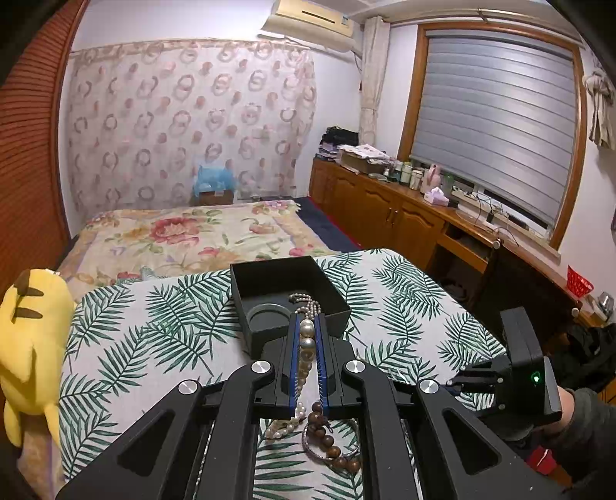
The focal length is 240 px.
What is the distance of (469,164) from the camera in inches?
53.13

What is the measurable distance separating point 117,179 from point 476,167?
2.832 m

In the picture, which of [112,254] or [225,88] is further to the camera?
[225,88]

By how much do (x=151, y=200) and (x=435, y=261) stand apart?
89.19 inches

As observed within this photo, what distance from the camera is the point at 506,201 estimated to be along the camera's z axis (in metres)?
1.163

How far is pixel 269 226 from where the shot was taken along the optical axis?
1.244 m

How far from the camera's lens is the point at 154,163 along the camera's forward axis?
1547 mm

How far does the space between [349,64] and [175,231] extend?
2.330m

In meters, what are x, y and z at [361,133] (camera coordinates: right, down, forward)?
(0.515, -1.232, 1.996)

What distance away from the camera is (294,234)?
1.202 m

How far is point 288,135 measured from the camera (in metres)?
1.983

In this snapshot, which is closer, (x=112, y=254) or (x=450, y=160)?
(x=112, y=254)

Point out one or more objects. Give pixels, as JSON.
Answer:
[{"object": "fine bead chain", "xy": [304, 298]}, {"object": "pearl necklace", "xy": [307, 342]}]

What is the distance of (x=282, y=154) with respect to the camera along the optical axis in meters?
2.060

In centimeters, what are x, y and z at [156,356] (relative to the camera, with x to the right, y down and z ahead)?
(-18.5, 11.6, 23.0)

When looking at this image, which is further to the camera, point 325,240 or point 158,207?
point 158,207

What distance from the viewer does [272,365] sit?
0.080m

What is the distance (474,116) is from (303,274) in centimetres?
184.6
